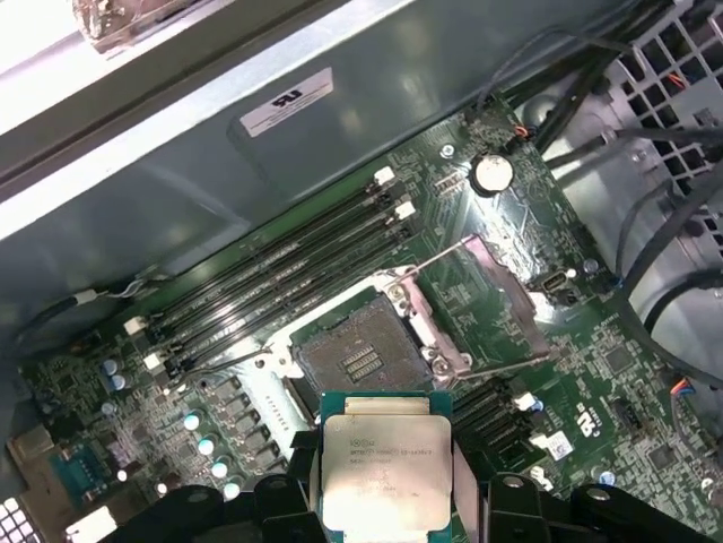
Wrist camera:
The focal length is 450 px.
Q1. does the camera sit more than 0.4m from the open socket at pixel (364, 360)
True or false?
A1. false

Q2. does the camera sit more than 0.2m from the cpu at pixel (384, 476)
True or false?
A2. false

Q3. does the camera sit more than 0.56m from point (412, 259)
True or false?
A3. false

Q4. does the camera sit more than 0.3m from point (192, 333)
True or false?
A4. false

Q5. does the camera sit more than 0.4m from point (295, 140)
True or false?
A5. false

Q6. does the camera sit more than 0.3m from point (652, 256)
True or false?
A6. false

